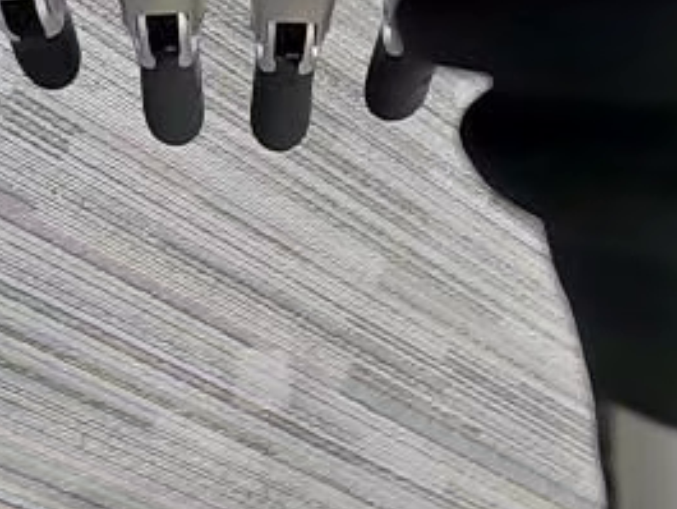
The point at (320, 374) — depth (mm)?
About 651 millimeters.
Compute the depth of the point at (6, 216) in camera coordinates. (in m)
About 0.525 meters.
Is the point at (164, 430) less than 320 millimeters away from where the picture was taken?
No.
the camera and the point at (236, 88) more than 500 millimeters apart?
Yes.
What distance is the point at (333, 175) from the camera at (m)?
About 0.671 meters.
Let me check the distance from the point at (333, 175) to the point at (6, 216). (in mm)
About 269 millimeters.
